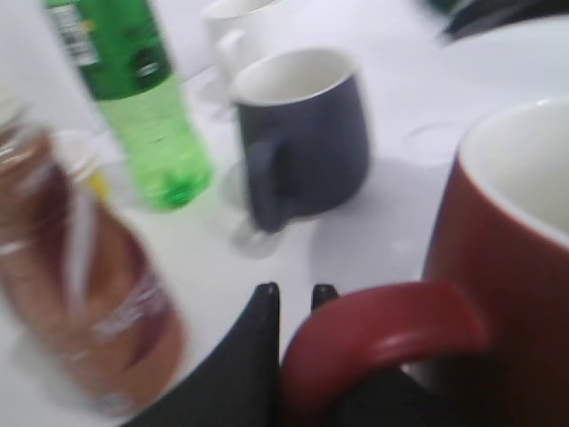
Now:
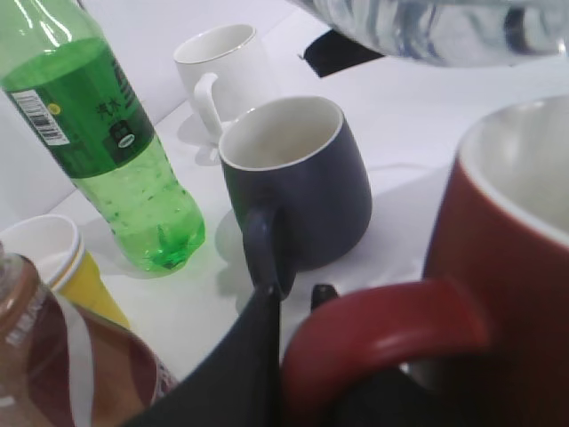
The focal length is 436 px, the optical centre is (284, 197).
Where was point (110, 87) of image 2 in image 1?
[138, 14]
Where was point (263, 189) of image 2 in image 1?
[269, 125]
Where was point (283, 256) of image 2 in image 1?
[280, 192]
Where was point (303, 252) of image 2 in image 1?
[301, 194]
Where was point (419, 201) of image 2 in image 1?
[420, 166]
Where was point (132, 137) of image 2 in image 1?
[152, 67]
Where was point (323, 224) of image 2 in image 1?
[322, 168]
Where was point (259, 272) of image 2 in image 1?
[255, 200]
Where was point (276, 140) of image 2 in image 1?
[289, 92]
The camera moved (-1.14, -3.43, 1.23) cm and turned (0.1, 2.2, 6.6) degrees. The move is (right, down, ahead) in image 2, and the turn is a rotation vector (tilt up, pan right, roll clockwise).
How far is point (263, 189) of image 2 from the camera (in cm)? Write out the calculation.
Same point in image 1: (269, 125)
Lens distortion: small
Without the rotation = (269, 125) rotated by (-0.1, -2.2, -6.6) degrees = (244, 129)
Disparity in y = 129 - 189 = -60 px
Pixels from centre = 129 - 197 = -68 px
Depth = (focal length × move down - pixels from centre × move ahead) / disparity = (436 × (-3.43) - (-68) × 1.23) / (-60) = (-1495.48 - (-83.64)) / (-60) = -1411.84 / (-60) = 23.5 cm
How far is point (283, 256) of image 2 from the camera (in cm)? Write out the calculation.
Same point in image 1: (280, 192)
Lens distortion: small
Without the rotation = (280, 192) rotated by (-0.1, -2.2, -6.6) degrees = (263, 194)
Disparity in y = 194 - 256 = -62 px
Pixels from centre = 194 - 197 = -3 px
Depth = (focal length × move down - pixels from centre × move ahead) / disparity = (436 × (-3.43) - (-3) × 1.23) / (-62) = (-1495.48 - (-3.69)) / (-62) = -1491.79 / (-62) = 24.1 cm
